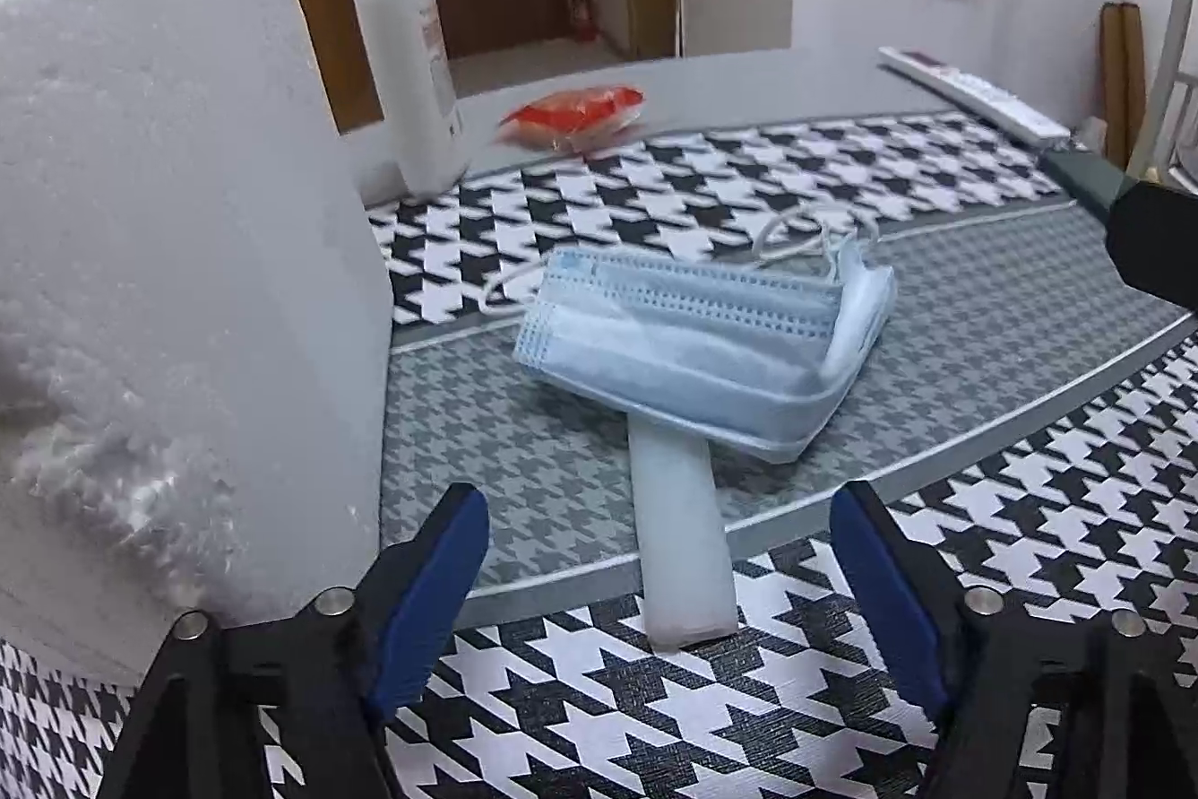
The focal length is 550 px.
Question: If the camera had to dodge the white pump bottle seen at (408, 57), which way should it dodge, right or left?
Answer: Right

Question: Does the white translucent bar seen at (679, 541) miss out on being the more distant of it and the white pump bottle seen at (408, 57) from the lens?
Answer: Yes

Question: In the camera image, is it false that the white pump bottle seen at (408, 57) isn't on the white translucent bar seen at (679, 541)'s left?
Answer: Yes

